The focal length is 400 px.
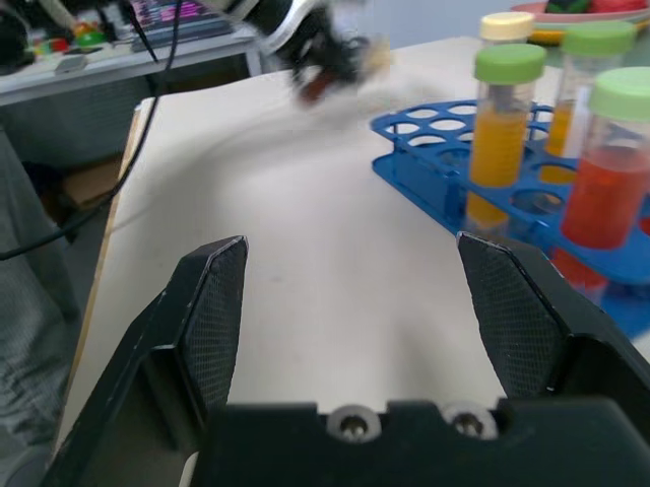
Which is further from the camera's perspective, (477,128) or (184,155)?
(184,155)

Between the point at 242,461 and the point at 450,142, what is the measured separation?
0.278m

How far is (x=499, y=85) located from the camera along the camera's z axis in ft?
0.655

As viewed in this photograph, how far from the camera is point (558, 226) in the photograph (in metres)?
0.197

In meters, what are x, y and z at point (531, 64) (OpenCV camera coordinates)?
(0.102, -0.087, 0.191)

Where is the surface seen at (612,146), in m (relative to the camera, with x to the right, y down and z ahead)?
(0.116, -0.039, 0.157)

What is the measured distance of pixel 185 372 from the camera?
6.3 centimetres

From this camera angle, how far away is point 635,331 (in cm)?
18.6

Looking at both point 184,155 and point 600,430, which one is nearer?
point 600,430

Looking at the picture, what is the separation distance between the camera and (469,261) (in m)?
0.098

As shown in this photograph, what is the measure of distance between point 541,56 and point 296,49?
22.7 centimetres

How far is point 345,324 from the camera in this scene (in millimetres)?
216

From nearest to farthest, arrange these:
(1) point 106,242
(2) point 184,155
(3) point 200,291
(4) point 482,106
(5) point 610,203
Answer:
(3) point 200,291 < (5) point 610,203 < (4) point 482,106 < (1) point 106,242 < (2) point 184,155

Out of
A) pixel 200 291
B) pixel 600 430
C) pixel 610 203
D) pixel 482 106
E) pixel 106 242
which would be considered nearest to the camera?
pixel 600 430

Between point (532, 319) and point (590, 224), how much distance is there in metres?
0.139

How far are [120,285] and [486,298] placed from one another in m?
0.258

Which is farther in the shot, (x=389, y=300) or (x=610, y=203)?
(x=389, y=300)

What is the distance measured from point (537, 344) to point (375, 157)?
1.033 ft

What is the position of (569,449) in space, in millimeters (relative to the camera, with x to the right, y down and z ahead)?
(29, 24, 46)

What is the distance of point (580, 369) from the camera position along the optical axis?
6.3 cm

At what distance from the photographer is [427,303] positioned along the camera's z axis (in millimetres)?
221

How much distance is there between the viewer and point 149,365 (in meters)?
0.060

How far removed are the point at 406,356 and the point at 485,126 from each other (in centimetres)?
13.0
